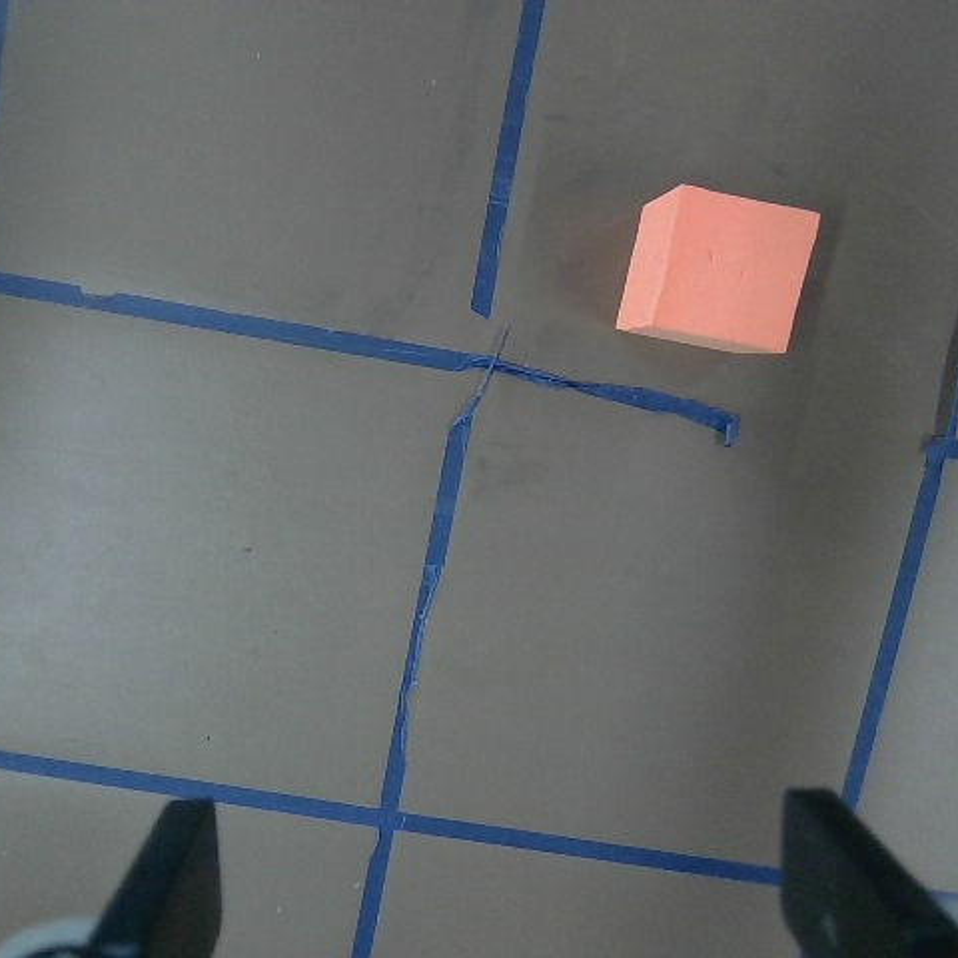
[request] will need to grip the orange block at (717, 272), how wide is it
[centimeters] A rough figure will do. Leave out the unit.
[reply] 8
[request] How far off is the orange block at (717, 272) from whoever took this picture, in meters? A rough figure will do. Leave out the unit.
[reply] 0.39
